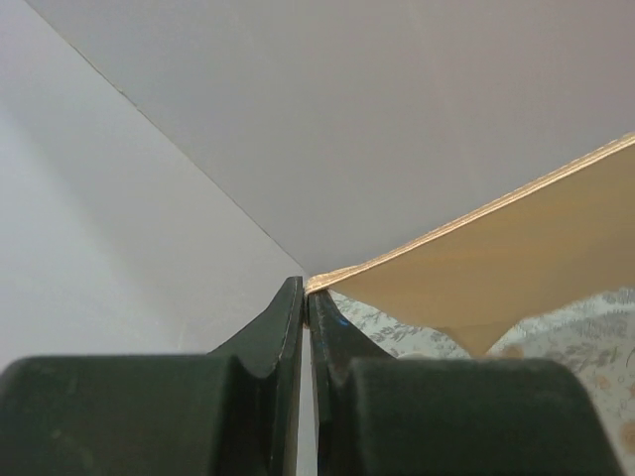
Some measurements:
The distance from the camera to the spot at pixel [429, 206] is 0.709 meters.
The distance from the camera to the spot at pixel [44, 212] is 0.360 meters.
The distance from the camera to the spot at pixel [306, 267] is 0.828 meters.
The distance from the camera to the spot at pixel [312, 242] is 0.772 meters.
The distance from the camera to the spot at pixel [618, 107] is 0.568 meters.
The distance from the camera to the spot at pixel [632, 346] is 0.492 meters.
